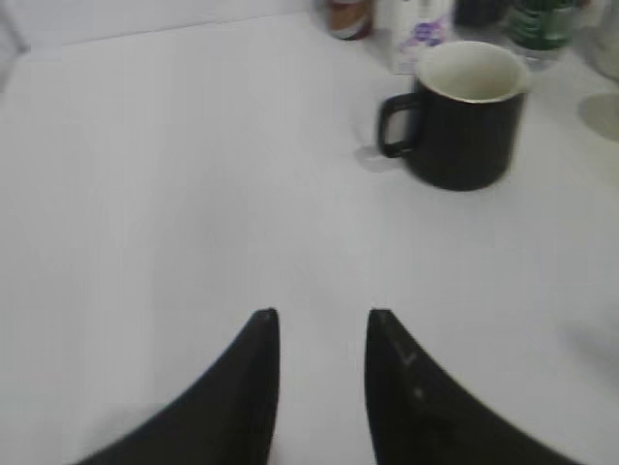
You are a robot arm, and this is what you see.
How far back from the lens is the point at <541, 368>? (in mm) around 282 mm
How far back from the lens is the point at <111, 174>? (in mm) around 416 mm
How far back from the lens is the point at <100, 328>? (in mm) around 315 mm
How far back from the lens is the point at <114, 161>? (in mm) around 428 mm
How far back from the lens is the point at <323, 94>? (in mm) around 483 mm
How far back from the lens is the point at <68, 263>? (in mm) around 353 mm
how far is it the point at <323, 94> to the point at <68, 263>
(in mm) around 280 mm
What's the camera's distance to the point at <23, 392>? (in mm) around 288 mm
